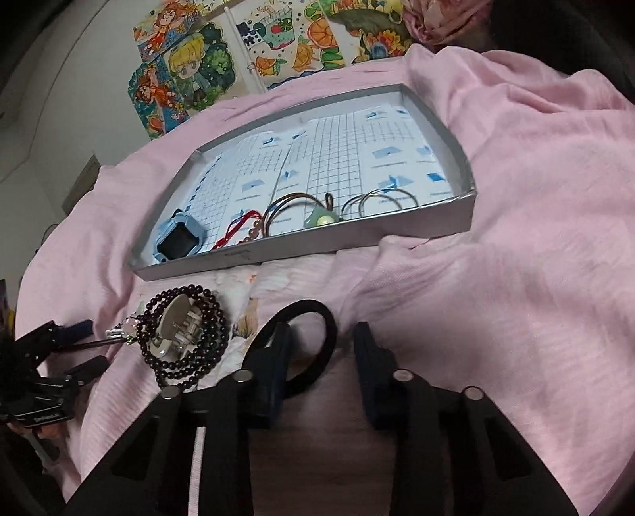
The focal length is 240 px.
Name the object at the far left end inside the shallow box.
A light blue watch
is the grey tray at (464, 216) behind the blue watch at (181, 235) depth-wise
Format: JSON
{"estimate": false}
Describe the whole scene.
A shallow grey box lined with grid-patterned paper sits on rumpled pink fabric, holding a watch and several bracelets or bands. In front of it are a coil of dark beads, a pale clip-like object and a black ring, with black gripper jaws reaching in from the bottom and left. Colorful illustrated pictures are on the pale wall behind.
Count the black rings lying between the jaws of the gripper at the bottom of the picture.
One
